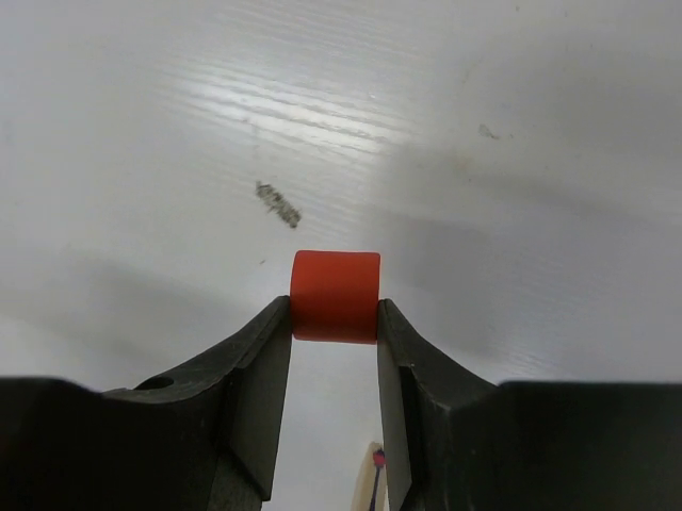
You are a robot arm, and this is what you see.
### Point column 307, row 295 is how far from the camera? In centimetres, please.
About 15 centimetres.

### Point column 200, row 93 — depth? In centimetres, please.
About 22 centimetres.

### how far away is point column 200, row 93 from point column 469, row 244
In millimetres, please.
About 163 millimetres.

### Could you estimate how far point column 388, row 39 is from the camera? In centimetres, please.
About 20 centimetres.

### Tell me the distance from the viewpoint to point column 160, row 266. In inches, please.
About 10 inches.

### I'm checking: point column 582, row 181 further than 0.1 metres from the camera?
Yes.

